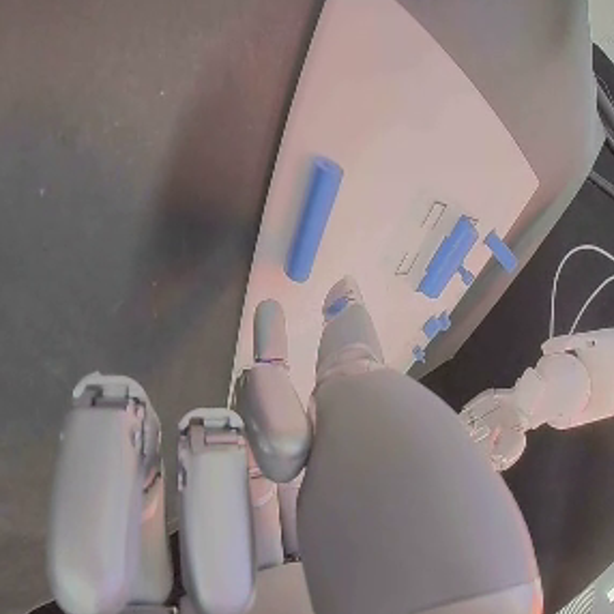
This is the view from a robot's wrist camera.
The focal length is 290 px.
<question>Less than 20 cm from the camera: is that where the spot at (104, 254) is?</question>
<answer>yes</answer>
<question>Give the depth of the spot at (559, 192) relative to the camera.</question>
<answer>41.1 cm</answer>
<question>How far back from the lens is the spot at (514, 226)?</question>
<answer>36.9 cm</answer>
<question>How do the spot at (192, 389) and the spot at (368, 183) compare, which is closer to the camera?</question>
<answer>the spot at (368, 183)</answer>
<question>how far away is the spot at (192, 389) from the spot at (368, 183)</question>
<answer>14.5 cm</answer>
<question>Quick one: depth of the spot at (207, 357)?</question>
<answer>16.9 cm</answer>
